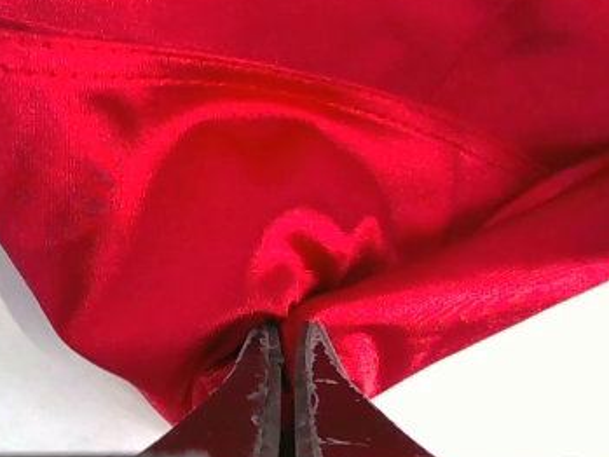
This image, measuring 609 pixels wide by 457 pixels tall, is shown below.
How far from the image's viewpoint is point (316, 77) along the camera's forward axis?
0.163m

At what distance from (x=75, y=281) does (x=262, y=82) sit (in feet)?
0.198

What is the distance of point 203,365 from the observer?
0.460 feet

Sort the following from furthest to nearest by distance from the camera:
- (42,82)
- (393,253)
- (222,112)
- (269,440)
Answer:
(393,253) → (222,112) → (42,82) → (269,440)

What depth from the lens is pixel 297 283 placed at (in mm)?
152

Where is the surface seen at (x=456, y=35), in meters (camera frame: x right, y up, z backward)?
(0.041, 0.052, -0.185)

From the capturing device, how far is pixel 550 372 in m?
0.213

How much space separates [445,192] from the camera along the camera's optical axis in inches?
7.16

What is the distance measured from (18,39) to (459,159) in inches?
4.45

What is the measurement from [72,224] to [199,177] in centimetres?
2.9

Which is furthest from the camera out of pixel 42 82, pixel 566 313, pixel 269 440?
pixel 566 313

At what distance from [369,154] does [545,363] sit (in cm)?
9.5

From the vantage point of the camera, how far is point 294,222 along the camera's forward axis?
0.504 feet

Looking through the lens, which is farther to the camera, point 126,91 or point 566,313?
point 566,313

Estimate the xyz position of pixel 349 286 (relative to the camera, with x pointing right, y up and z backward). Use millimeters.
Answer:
(10, -14, -160)

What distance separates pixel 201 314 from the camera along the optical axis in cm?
13.8

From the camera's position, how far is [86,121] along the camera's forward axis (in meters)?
0.134

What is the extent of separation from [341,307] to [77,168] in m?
0.064

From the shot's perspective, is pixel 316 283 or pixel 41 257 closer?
pixel 41 257

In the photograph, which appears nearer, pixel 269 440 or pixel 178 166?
pixel 269 440

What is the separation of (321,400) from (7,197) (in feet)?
0.244

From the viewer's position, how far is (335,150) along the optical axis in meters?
0.165

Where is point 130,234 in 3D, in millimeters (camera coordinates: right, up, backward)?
(-36, -1, -137)
